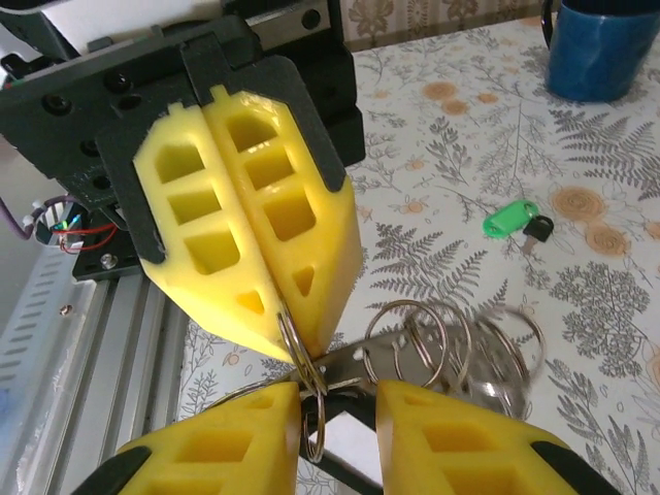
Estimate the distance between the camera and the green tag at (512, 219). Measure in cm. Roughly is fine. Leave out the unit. 32
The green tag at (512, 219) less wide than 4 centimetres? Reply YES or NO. YES
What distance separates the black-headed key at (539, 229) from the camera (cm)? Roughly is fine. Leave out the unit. 31
